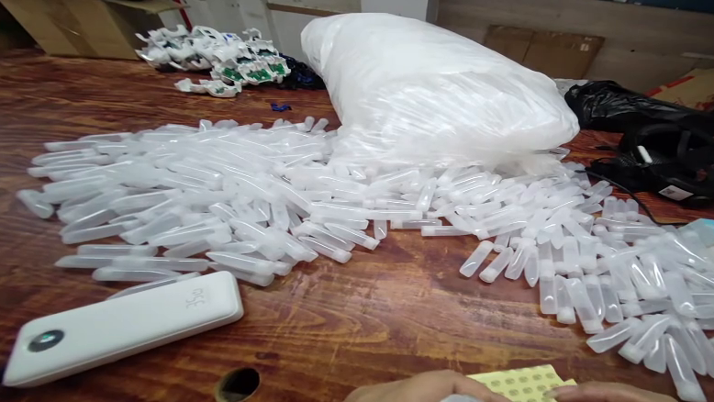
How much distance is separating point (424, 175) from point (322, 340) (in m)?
0.299

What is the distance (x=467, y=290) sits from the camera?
0.309 meters

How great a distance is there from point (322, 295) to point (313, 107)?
63.4cm

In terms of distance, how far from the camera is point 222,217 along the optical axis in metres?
0.402

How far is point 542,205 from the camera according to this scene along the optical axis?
1.254 feet

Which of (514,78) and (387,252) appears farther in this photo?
(514,78)

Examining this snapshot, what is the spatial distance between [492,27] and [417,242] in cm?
193.7

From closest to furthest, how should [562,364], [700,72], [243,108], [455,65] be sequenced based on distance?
[562,364] → [455,65] → [243,108] → [700,72]

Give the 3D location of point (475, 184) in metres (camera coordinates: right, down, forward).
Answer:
(0.177, -0.033, 0.410)

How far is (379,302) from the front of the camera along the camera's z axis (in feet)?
1.003

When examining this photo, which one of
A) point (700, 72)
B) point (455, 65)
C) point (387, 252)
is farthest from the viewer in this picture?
point (700, 72)

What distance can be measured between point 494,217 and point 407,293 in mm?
180

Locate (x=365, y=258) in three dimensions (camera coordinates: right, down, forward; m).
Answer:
(0.012, 0.095, 0.360)

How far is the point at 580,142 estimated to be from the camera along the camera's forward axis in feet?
2.046

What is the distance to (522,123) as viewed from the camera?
369 millimetres

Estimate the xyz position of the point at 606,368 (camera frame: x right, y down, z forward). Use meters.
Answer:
(0.239, 0.216, 0.219)

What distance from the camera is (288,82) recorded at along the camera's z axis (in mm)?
915

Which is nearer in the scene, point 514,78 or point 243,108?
point 514,78

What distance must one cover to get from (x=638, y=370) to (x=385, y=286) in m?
0.277

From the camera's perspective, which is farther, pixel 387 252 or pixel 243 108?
pixel 243 108

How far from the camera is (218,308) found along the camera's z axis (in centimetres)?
29.5

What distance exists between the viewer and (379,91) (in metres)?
0.456

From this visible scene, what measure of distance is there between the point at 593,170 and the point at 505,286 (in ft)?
1.279
